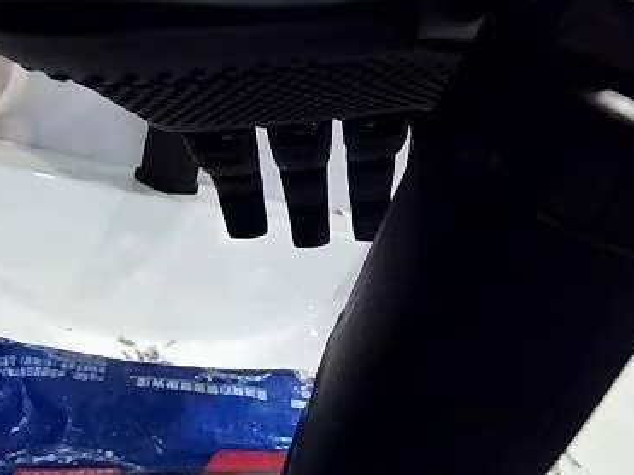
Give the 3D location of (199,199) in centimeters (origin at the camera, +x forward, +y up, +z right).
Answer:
(49.2, 3.4, -10.7)

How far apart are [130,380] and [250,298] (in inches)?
13.45

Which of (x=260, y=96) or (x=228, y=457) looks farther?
(x=228, y=457)

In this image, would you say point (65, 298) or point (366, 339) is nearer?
point (366, 339)

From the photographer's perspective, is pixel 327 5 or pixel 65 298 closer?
pixel 327 5

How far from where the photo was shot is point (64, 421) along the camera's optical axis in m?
0.150

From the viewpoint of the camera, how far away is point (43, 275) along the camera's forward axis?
44.1cm

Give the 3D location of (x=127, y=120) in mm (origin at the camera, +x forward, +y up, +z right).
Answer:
(535, 112, -182)

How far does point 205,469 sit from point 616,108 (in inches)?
6.15

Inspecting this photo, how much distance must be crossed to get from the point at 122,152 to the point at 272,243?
175mm

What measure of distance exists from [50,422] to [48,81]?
0.436 m

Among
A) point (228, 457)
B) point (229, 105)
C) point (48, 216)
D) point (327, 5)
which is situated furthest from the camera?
point (48, 216)

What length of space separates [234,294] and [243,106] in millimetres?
440

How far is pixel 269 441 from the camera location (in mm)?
166

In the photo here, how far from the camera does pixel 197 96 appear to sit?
71 millimetres

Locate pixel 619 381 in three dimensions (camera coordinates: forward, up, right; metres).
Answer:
(0.348, -0.105, 0.220)

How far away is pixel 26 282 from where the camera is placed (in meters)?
0.436

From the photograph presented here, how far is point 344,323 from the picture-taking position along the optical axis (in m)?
0.065

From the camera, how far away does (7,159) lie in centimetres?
44.0

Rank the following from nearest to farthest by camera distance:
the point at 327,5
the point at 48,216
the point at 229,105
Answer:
the point at 327,5
the point at 229,105
the point at 48,216

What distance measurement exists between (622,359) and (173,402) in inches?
5.68

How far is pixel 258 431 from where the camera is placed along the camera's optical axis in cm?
16.7

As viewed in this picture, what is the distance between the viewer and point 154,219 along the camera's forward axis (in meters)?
0.470
